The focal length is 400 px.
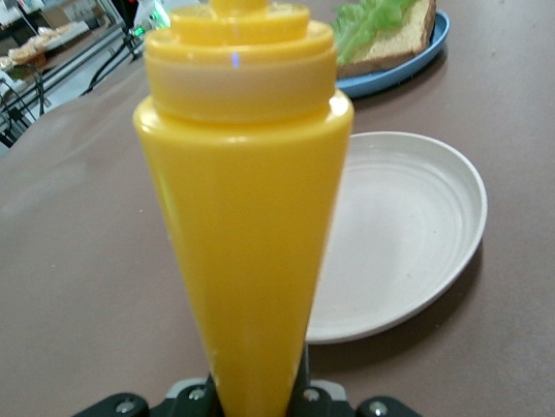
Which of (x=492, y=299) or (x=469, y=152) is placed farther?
(x=469, y=152)

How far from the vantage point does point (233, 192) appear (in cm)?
6.8

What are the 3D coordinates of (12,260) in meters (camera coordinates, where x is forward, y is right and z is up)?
(0.488, -0.318, -0.062)

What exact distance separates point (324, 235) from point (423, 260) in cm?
18.6

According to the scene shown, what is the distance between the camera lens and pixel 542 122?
0.306 metres

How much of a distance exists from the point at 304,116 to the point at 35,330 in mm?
394

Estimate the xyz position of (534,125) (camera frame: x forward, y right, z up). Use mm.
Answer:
(307, 203, 65)

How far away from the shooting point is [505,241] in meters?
0.240

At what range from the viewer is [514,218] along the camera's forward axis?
0.250 m

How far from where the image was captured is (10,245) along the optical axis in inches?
20.48

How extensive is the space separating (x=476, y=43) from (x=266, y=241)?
465 millimetres

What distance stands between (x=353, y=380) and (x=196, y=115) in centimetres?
19.3

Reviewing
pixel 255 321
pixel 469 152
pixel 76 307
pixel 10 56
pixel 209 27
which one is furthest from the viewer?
pixel 10 56

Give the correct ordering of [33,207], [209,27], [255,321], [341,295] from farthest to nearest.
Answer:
1. [33,207]
2. [341,295]
3. [255,321]
4. [209,27]

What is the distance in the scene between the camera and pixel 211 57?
0.204ft

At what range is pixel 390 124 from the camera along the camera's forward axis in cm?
38.7

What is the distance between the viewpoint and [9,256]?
0.499 m

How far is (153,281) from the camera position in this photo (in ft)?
1.150

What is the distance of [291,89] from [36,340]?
0.384m

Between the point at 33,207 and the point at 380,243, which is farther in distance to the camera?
the point at 33,207

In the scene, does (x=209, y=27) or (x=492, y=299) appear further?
(x=492, y=299)

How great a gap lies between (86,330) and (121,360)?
62mm

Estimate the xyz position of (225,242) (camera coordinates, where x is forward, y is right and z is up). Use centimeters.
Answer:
(7.3, -0.9, -0.6)
